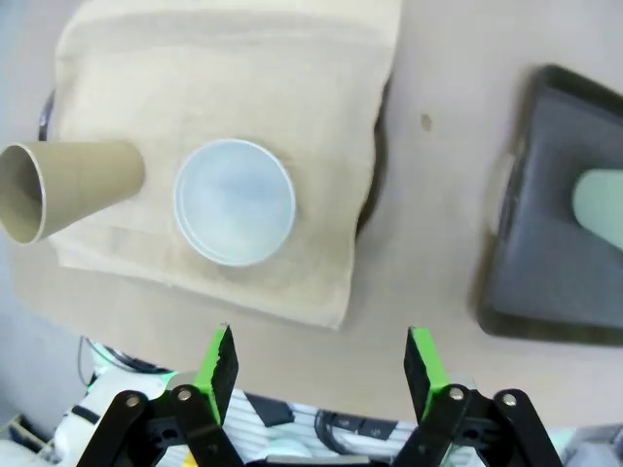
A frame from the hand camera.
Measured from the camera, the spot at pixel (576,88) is 10.4 inches away.
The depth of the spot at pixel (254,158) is 11.9 inches.
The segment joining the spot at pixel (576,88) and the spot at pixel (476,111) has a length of 4.7 inches.
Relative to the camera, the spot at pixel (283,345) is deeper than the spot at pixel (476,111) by 3.8 inches.
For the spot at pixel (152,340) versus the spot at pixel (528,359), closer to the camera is the spot at pixel (528,359).
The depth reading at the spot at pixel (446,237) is 13.5 inches.
